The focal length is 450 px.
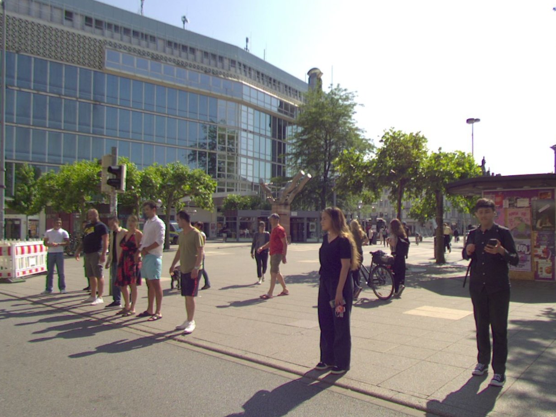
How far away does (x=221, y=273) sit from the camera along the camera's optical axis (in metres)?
15.7

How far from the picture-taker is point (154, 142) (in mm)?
65129

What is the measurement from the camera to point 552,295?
965 cm

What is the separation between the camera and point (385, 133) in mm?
15266

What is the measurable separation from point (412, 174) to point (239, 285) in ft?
21.4

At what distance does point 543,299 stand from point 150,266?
7795 millimetres

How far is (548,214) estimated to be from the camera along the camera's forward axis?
11779 mm

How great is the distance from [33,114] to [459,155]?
178ft

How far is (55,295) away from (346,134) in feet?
177

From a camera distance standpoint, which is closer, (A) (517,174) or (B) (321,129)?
(A) (517,174)

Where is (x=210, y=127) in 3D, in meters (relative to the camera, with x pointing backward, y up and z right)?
(-70.60, 12.06, -10.13)

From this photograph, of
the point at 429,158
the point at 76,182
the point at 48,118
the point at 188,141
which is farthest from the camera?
the point at 188,141

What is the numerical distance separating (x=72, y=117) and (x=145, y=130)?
9.35 m

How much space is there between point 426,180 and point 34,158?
53.8 meters

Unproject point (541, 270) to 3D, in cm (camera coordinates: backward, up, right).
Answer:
(-1181, -165, 716)

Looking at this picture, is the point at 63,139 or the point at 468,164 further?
the point at 63,139

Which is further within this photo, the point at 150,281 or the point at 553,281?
the point at 553,281

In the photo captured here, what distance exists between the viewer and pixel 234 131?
73.1 m

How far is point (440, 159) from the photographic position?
14898 millimetres

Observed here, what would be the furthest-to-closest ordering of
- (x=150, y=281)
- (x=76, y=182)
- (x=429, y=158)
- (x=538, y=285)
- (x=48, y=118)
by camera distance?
(x=48, y=118)
(x=76, y=182)
(x=429, y=158)
(x=538, y=285)
(x=150, y=281)

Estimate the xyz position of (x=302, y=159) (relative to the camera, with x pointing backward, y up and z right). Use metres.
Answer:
(-61.72, 6.48, 3.45)

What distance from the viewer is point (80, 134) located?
59.8m

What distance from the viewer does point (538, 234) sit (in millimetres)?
11913
